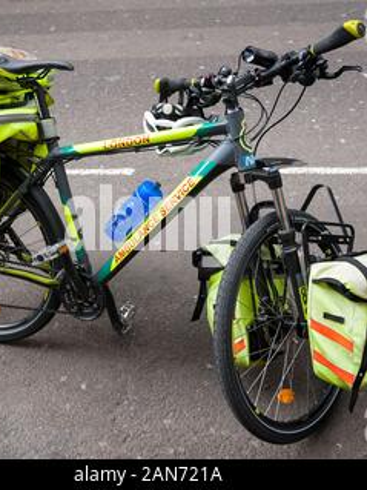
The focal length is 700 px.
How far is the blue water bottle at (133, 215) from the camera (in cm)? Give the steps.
Edges: (160, 184), (107, 237)
Physical size ~ 34.3 cm
Size in the image = sqrt((160 - 107)**2 + (237 - 184)**2) = 75 px
Depth = focal length * physical size / size in the image = 700 * 34.3 / 75 = 320.1 cm
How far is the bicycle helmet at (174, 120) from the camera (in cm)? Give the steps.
Edges: (141, 121), (210, 121)
Physical size ~ 29.0 cm
Size in the image = 210 - 141 = 69 px
Depth = focal length * physical size / size in the image = 700 * 29.0 / 69 = 294.2 cm
